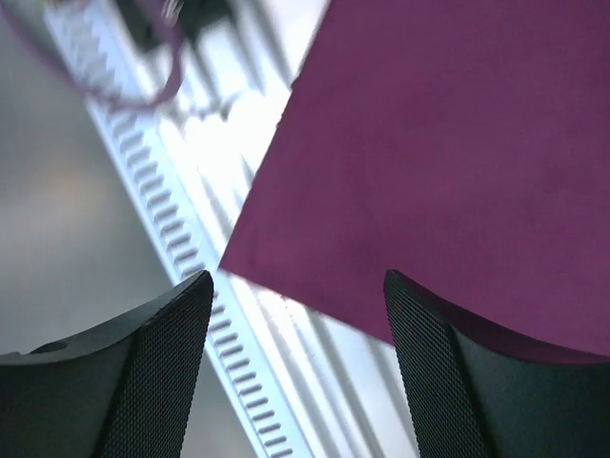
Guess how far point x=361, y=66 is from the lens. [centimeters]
roughly 23.0 cm

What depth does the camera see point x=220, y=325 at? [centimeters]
roughly 26.8 cm

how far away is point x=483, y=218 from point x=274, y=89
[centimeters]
roughly 15.8 cm

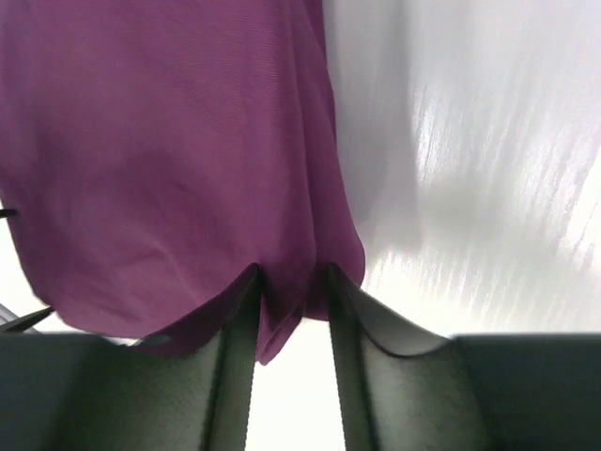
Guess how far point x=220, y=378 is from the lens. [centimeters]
roughly 7.7 cm

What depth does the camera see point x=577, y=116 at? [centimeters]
roughly 13.1 cm

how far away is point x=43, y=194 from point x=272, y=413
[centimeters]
roughly 22.4 cm

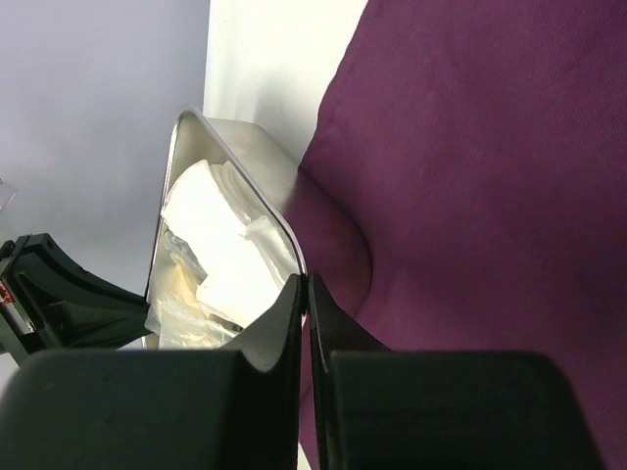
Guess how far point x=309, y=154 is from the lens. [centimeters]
roughly 19.8 cm

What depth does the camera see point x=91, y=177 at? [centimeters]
roughly 35.6 cm

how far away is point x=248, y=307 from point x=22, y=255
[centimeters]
roughly 18.8 cm

